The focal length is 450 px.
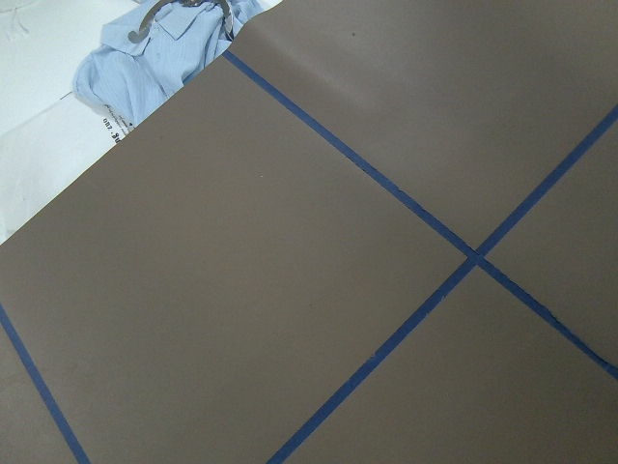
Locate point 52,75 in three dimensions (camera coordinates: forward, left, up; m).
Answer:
(0.769, 0.441, 0.273)

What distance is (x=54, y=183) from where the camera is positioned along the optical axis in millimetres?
685

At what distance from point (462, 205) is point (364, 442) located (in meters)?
0.238

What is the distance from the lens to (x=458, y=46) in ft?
1.659

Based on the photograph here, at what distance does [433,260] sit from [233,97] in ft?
1.001

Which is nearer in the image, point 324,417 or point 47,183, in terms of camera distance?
point 324,417

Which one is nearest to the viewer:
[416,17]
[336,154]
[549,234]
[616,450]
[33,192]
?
[616,450]

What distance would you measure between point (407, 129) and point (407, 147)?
0.074 ft

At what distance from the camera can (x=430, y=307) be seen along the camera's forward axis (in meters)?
0.414

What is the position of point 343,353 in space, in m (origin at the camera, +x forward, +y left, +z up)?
(0.415, -0.031, -0.110)

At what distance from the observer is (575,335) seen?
0.383 m

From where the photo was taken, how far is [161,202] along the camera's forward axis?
51.0 centimetres

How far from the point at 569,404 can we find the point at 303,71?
434mm

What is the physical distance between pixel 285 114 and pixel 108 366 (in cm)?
33.0

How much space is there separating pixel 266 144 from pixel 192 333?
220mm

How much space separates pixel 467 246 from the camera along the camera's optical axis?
0.427 metres

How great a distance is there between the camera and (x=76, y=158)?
694 mm

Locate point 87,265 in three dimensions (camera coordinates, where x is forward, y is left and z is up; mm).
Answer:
(499, 247, -34)

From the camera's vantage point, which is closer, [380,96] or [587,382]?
[587,382]

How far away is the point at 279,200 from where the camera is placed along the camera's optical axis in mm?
482

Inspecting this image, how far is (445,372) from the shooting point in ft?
1.289

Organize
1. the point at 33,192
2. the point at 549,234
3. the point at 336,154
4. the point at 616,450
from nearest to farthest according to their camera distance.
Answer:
the point at 616,450, the point at 549,234, the point at 336,154, the point at 33,192

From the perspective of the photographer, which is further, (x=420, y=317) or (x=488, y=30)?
(x=488, y=30)
